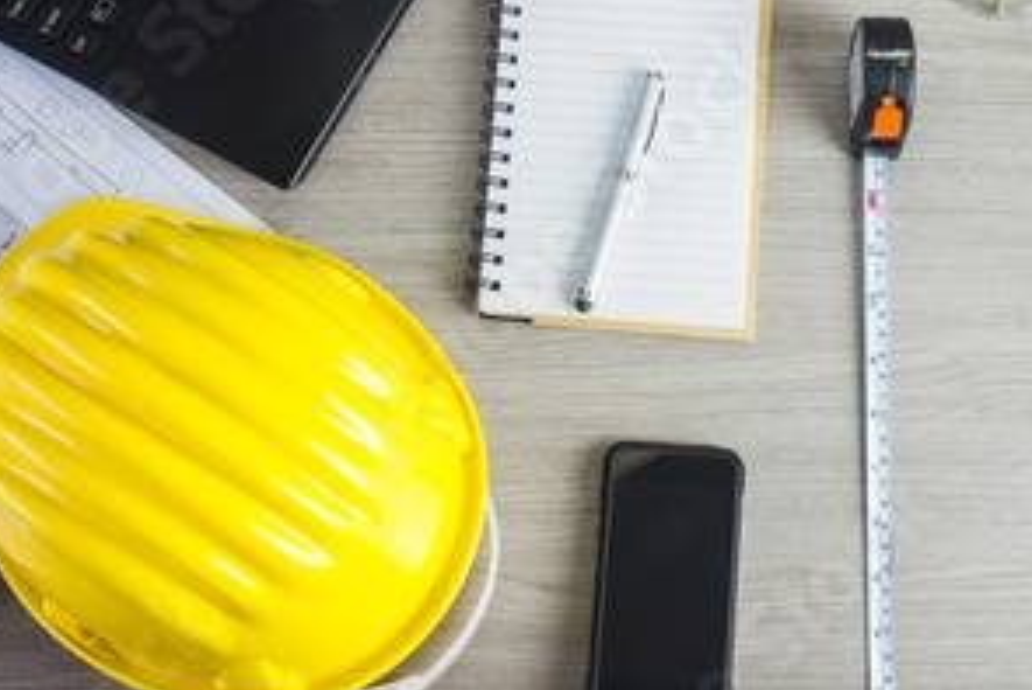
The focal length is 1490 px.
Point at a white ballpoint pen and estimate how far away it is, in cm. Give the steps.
Pixel: (624, 187)
Endpoints: (582, 309), (659, 71)
Span in the image = √((659 − 582)² + (309 − 71)²) = 250 px
Real span ≈ 13.3 cm
Depth = focal length × real span ÷ span in the image = 1490 × 13.3 ÷ 250 = 79.3 cm
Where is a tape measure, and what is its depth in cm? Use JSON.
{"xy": [879, 152], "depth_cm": 79.7}
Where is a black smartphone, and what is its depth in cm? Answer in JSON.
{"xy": [666, 586], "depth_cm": 76.3}
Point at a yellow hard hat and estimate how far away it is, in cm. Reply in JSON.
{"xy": [204, 453], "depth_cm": 63.0}
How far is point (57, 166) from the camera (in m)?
0.82
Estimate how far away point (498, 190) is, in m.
0.80
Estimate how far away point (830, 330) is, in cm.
79.1
